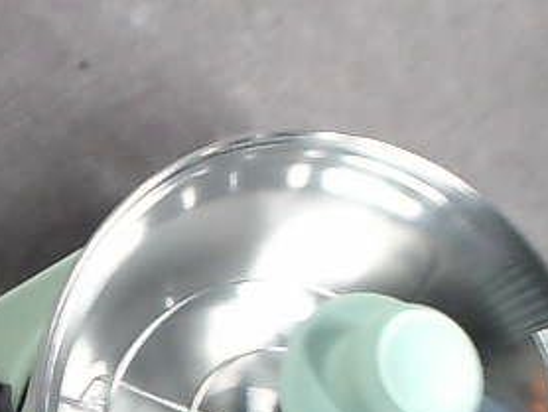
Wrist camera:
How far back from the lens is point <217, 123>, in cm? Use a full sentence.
Point <217, 123> lies at roughly 42.2 cm from the camera.
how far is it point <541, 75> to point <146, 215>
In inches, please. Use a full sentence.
The distance of point <541, 75> from point <146, 215> is about 13.2 in.
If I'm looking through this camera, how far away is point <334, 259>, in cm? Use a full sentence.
The depth of point <334, 259> is 26.5 cm.
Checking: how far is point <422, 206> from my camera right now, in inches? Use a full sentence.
In camera coordinates, point <422, 206> has a depth of 10.3 in.
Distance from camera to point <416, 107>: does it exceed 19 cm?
Yes.
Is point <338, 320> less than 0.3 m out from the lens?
Yes.
